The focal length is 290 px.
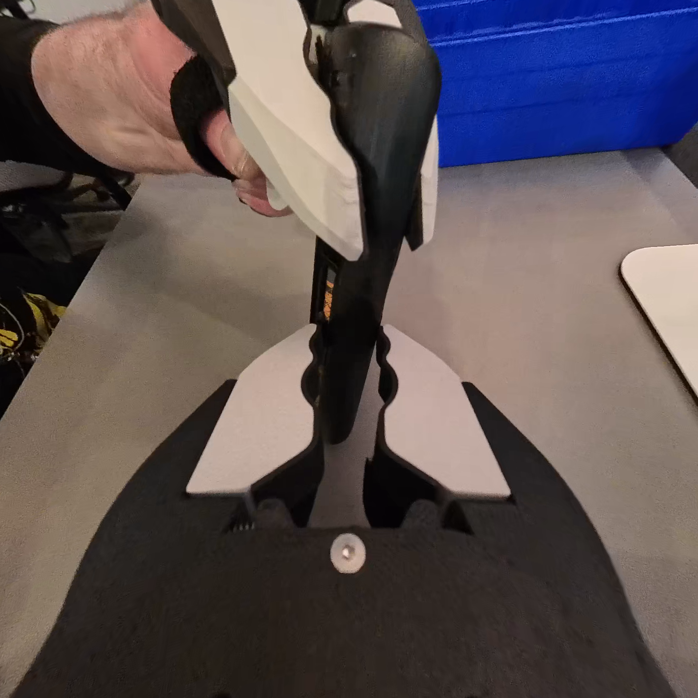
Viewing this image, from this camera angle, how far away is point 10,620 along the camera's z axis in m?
0.157

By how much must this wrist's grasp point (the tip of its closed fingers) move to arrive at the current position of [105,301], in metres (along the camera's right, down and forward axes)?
(-0.222, -0.035, 0.124)

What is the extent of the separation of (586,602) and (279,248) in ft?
0.949

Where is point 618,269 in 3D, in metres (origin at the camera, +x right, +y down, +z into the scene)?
(0.211, -0.062, 0.229)

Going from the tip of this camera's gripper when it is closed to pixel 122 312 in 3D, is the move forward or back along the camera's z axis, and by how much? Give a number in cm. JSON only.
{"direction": "forward", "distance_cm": 11.5}

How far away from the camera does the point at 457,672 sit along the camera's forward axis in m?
0.038

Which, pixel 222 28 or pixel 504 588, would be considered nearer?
pixel 504 588

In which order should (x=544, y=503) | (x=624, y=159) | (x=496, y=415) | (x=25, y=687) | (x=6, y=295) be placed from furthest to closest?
(x=624, y=159) → (x=6, y=295) → (x=496, y=415) → (x=544, y=503) → (x=25, y=687)

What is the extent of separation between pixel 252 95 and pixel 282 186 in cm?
2.2

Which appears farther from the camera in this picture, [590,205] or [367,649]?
[590,205]

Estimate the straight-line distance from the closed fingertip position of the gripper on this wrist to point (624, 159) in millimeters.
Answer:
363

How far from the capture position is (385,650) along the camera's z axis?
0.040 meters

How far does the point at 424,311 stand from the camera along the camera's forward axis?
0.228 meters

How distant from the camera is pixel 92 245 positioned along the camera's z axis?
151.3 centimetres

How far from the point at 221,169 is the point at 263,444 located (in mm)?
112

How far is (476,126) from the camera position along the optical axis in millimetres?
276

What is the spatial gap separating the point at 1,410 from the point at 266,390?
296 millimetres

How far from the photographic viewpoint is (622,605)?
0.047 metres

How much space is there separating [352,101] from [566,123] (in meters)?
0.318

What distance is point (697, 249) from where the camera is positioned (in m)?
0.226

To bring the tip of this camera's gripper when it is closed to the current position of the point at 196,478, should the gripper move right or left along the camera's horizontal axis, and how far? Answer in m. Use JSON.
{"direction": "left", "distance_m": 0.034}

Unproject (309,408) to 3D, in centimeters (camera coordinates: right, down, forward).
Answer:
(-1.1, 1.7, 8.3)

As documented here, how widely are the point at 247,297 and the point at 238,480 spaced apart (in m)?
0.213

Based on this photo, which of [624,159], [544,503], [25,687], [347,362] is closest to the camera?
[25,687]

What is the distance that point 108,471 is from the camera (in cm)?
19.1

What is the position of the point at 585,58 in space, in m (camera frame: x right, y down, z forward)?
(0.186, -0.228, 0.230)

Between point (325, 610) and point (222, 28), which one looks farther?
point (222, 28)
